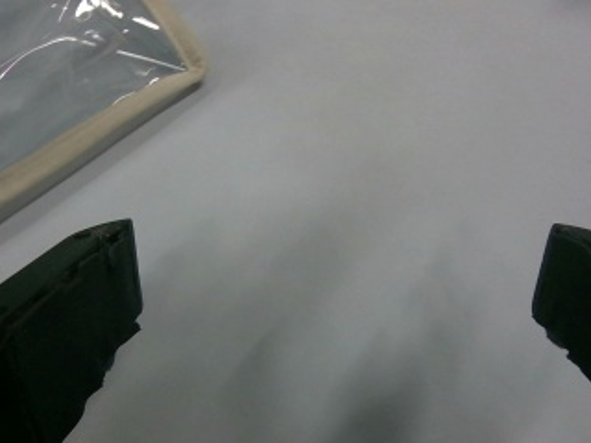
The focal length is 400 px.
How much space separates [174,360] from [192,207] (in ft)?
0.20

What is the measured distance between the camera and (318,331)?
13.6cm

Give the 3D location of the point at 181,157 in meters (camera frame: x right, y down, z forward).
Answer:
(-0.049, -0.028, 0.174)

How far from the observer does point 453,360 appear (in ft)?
0.43

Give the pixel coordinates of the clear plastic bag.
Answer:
[19,102]

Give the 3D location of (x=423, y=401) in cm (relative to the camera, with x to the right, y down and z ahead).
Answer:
(4.1, 5.7, 12.6)

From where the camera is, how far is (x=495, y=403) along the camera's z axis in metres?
0.13

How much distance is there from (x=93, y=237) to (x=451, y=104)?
0.580 ft

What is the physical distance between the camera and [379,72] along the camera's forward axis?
20.7 centimetres

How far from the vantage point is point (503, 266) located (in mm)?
151

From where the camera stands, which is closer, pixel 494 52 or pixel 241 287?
pixel 241 287

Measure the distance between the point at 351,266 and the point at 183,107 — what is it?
0.11 metres

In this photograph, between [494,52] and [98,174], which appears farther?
[494,52]

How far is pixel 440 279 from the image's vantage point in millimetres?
147

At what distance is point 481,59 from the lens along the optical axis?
0.707ft

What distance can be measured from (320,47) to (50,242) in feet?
0.53

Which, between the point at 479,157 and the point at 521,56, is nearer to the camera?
the point at 479,157

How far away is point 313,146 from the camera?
17.9 cm
